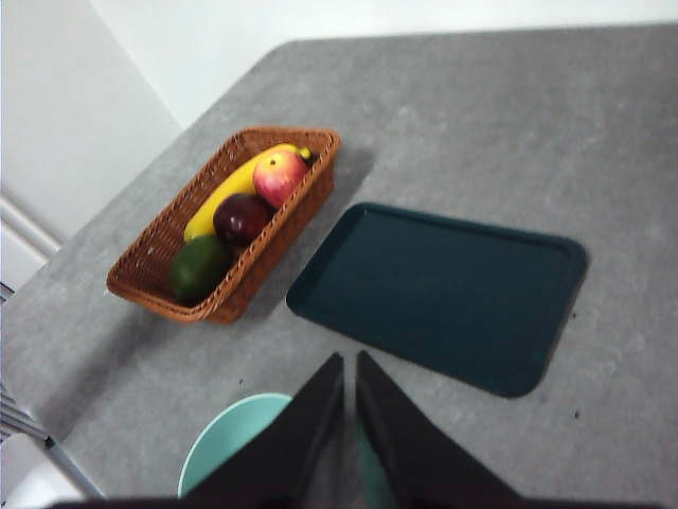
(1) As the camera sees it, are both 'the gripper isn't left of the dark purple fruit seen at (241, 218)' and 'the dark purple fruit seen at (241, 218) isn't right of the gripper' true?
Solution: yes
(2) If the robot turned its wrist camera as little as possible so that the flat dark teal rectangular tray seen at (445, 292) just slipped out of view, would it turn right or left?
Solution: left
